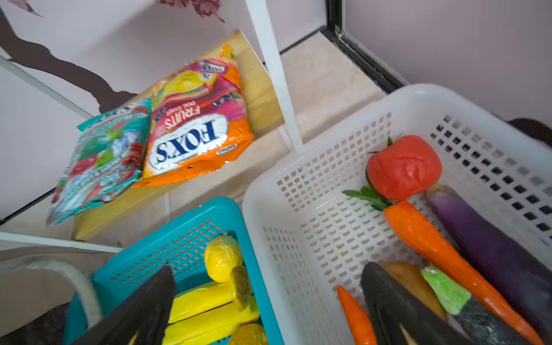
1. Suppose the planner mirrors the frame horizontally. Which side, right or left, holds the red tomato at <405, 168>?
Left.
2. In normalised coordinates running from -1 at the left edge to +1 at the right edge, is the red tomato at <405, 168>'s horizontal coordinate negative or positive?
Positive.
